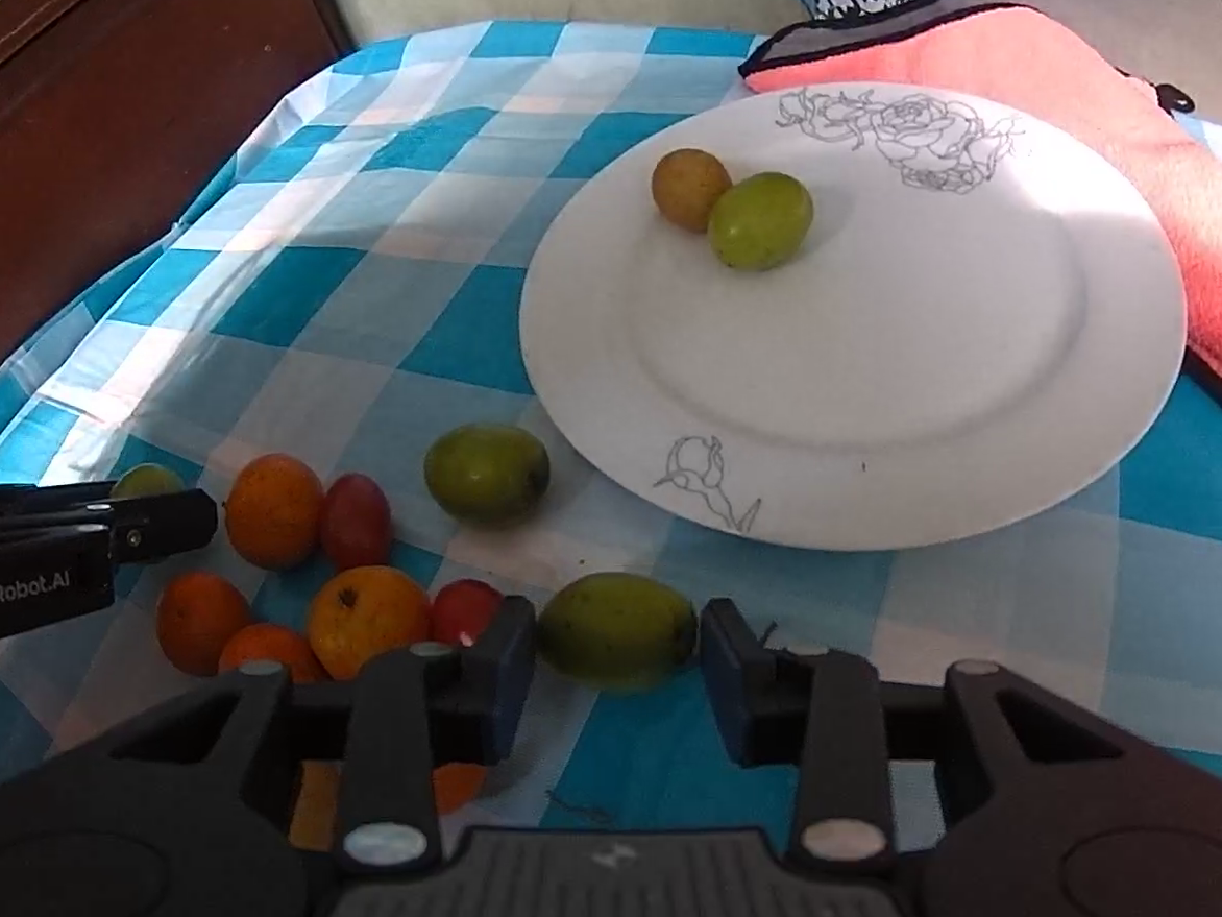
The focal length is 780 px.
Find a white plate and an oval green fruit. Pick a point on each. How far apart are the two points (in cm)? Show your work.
White plate: pixel (968, 341), depth ≈ 20.0 cm
Oval green fruit: pixel (487, 473), depth ≈ 19.3 cm
Gap across the image ≈ 13.5 cm
Depth gap = 20.0 − 19.3 = 0.7 cm
Straight-line distance = √(gap across the image² + depth gap²) = √(13.5² + 0.7²) = 13.5 cm
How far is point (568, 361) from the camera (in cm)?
22.3
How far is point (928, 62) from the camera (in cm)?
27.8
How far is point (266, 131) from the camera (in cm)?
43.3
